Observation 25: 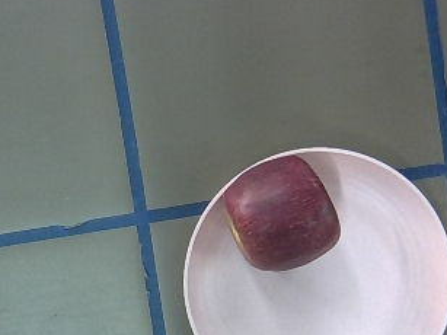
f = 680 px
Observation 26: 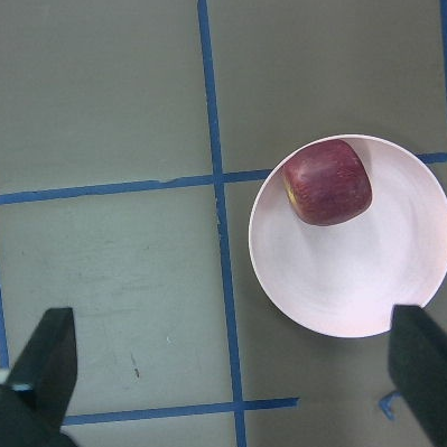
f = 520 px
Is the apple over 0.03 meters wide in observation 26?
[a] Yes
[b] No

a

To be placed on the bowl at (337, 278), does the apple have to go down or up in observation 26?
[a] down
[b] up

a

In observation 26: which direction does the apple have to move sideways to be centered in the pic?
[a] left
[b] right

a

